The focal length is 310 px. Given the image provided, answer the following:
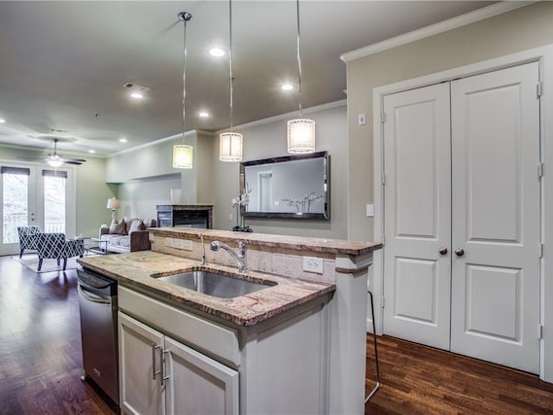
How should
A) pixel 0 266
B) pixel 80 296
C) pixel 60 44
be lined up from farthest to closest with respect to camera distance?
pixel 0 266 → pixel 60 44 → pixel 80 296

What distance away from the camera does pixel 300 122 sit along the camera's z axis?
6.41 ft

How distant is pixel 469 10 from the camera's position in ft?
7.85

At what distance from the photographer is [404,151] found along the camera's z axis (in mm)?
2815

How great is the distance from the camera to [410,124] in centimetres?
279

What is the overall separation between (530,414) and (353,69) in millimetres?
2987

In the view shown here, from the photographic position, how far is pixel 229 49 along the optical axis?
2.89m

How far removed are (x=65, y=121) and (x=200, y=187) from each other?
104 inches

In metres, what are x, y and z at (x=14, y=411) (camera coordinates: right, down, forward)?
(-1.65, 1.28, 1.88)

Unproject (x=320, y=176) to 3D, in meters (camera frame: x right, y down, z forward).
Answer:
(0.65, -0.47, 4.65)

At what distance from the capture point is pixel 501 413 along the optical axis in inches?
74.5

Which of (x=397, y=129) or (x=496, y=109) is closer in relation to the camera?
(x=496, y=109)

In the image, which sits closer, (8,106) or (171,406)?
(171,406)

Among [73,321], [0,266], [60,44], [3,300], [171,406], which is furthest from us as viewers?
[0,266]

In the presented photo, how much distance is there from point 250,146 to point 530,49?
4135mm

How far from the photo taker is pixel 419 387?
2.15 meters

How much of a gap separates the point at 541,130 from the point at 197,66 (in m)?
3.11

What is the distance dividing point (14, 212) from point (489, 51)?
32.2 feet

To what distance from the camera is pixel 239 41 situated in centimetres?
280

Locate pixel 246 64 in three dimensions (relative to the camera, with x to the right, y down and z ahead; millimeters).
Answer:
(-324, -1525, 3270)

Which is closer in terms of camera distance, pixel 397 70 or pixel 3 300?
pixel 397 70

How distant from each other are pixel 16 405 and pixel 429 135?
3.64 meters

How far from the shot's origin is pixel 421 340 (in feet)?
9.03
